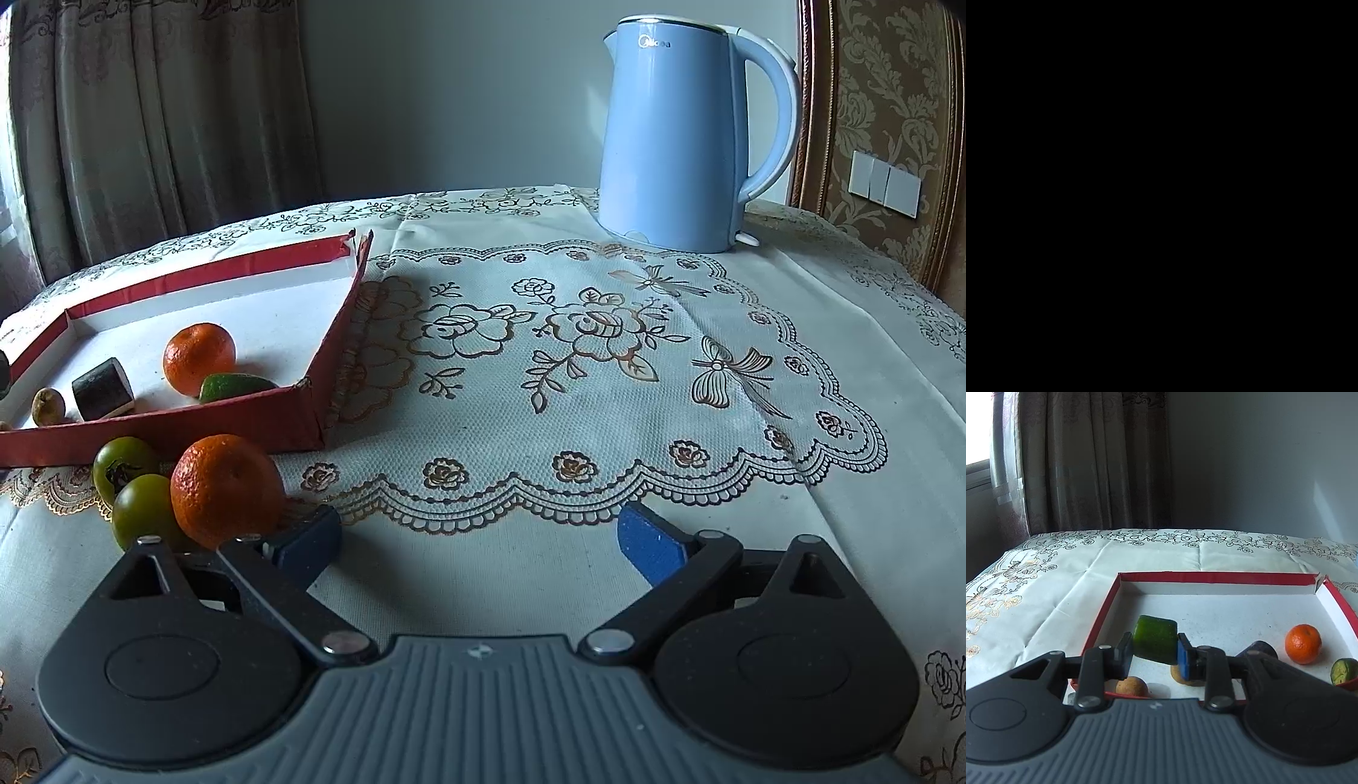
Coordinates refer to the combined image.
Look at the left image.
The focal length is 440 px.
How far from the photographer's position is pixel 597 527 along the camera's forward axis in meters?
0.158

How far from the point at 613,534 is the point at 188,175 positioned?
107.9cm

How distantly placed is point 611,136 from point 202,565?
0.470 metres

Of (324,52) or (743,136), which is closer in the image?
(743,136)

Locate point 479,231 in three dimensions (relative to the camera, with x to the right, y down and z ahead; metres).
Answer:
(0.002, -0.164, 0.414)

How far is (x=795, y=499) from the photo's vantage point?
155 millimetres

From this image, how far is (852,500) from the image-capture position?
15.1cm

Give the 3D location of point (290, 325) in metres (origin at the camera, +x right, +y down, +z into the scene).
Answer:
(-0.126, -0.050, 0.282)

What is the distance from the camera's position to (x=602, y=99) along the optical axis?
788 millimetres

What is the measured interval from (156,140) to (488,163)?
785 millimetres

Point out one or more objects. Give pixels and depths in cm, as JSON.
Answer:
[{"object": "tablecloth", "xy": [604, 374], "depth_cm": 23.2}, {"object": "blue kettle", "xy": [682, 133], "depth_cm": 32.2}]

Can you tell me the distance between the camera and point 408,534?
0.159 meters

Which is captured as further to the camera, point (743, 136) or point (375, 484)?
point (743, 136)

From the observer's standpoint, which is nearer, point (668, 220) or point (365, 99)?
point (668, 220)

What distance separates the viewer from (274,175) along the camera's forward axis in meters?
1.050

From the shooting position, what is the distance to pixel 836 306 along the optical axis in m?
0.295

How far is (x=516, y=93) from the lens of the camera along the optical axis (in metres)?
0.859

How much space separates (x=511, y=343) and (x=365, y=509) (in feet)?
0.428
